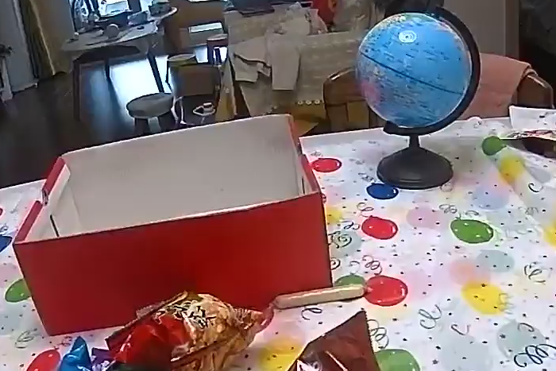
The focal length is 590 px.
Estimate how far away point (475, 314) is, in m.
0.507
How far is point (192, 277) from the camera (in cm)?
53.0
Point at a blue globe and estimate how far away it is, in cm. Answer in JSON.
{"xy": [415, 67], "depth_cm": 62.8}
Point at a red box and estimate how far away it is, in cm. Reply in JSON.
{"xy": [101, 257], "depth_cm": 50.6}
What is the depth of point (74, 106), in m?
3.920
